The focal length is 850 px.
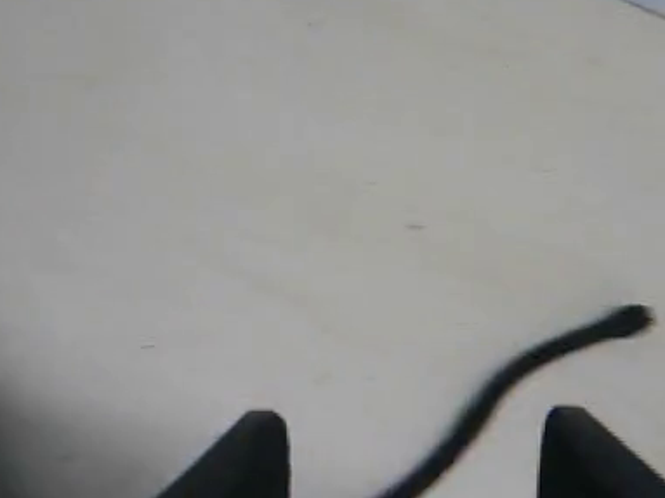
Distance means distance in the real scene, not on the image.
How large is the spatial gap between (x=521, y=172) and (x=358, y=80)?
0.228ft

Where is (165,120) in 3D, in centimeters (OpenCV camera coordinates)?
(-5.5, -4.3, 29.2)

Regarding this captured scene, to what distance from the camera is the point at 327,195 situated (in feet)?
0.973

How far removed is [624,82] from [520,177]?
67 mm

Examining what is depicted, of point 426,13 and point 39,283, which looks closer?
point 39,283

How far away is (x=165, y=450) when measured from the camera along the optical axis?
10.25 inches

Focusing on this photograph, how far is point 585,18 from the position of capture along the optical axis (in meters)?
0.345

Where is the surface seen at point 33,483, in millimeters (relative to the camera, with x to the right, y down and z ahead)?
(-85, 67, 250)

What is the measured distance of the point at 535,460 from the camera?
0.285 metres

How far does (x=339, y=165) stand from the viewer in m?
0.301

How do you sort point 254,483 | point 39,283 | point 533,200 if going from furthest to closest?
point 533,200 > point 39,283 > point 254,483

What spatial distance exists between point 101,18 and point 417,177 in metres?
0.120

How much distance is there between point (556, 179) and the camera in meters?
0.320

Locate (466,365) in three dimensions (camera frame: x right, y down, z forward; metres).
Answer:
(0.046, 0.040, 0.289)

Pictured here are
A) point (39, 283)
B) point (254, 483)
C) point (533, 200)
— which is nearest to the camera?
point (254, 483)

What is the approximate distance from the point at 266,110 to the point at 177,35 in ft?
0.128

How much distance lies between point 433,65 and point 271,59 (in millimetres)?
61

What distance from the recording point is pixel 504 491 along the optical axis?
27.9cm

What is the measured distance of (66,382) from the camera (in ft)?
0.854

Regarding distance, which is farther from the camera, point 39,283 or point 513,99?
point 513,99

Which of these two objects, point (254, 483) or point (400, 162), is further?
point (400, 162)

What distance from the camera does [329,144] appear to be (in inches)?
11.91

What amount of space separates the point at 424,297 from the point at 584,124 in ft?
0.330
